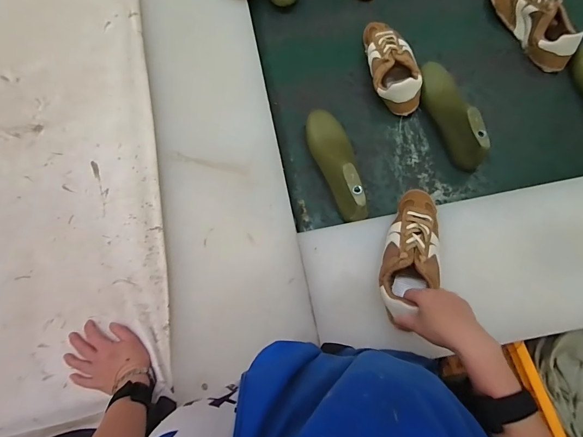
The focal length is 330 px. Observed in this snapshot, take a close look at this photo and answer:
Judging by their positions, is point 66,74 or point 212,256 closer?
point 212,256

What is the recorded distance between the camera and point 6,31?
72.2 centimetres

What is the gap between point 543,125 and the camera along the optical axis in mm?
664

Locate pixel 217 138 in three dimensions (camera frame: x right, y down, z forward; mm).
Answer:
(-142, -153, 635)

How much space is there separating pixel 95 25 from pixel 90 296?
1.931 feet

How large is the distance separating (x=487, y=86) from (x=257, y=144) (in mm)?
513

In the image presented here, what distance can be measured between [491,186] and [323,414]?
589mm

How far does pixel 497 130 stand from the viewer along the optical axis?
26.76 inches

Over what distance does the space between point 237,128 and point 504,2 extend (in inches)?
25.70

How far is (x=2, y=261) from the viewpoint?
0.593 metres

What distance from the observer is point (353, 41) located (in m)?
0.757

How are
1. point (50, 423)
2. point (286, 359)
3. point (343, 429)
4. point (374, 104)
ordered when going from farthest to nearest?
point (374, 104) → point (50, 423) → point (286, 359) → point (343, 429)

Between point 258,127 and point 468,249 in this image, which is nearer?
point 468,249

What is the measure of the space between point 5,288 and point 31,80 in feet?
1.459

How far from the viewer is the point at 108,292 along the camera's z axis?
0.574m

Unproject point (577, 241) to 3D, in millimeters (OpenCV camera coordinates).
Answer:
(484, 39, 563)

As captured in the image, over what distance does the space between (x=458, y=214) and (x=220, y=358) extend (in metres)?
0.478

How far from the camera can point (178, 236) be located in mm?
590

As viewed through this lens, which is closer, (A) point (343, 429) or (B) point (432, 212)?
(A) point (343, 429)

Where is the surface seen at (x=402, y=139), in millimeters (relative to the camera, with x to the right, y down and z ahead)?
(229, -163, 683)

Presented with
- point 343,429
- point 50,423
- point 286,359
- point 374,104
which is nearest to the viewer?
point 343,429

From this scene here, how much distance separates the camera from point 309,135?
0.653 meters

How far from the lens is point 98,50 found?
71.3 centimetres
